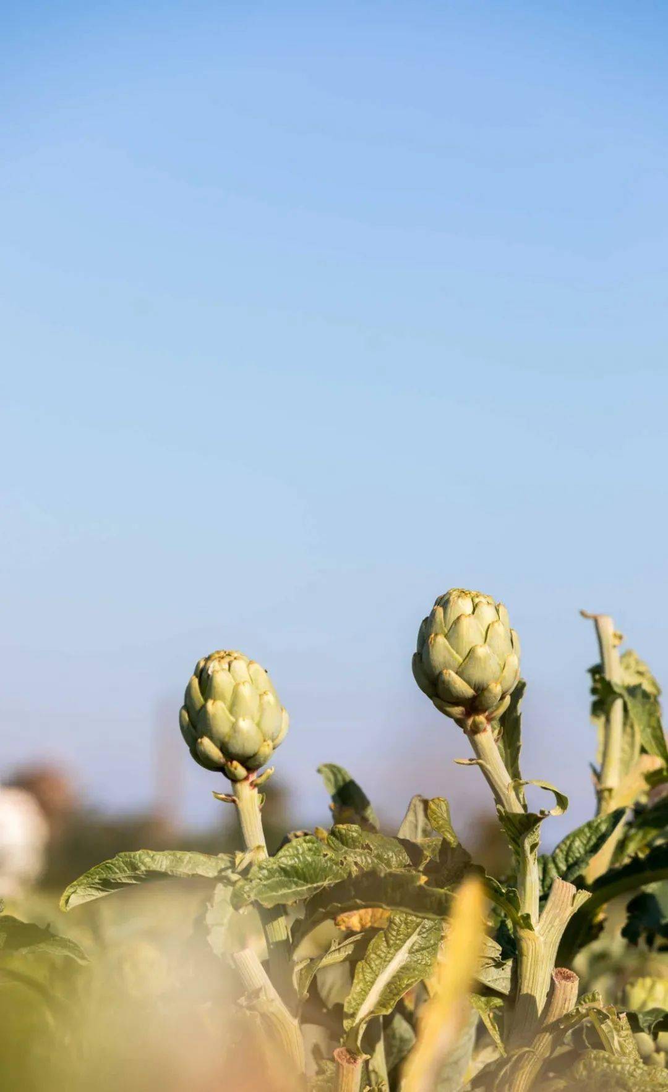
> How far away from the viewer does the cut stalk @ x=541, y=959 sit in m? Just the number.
1.079
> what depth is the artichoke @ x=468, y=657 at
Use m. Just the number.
1.100
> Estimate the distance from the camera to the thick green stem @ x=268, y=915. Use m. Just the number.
1.082
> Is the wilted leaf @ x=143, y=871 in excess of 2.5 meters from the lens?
No
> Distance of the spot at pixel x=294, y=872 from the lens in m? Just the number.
1.022
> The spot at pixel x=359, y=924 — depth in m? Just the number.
1.087
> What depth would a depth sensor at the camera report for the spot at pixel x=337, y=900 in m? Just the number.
1.053
